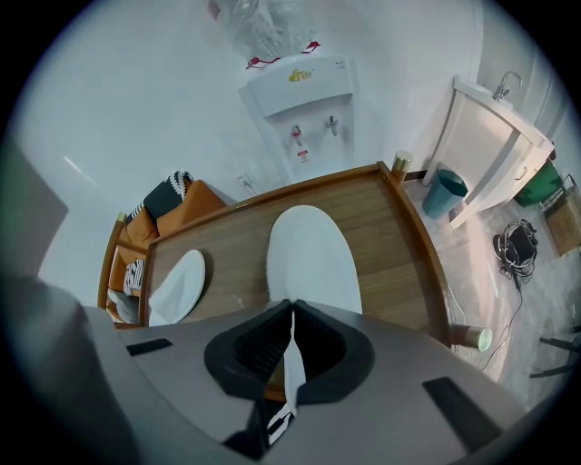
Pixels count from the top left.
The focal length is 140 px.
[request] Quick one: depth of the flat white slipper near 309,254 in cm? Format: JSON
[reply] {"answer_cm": 16.0}
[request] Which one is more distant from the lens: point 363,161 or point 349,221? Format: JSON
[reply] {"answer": "point 363,161"}
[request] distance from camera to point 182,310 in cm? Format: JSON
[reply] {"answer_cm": 19.8}
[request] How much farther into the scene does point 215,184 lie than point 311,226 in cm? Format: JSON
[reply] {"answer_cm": 63.1}
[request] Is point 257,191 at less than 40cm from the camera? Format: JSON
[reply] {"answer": false}
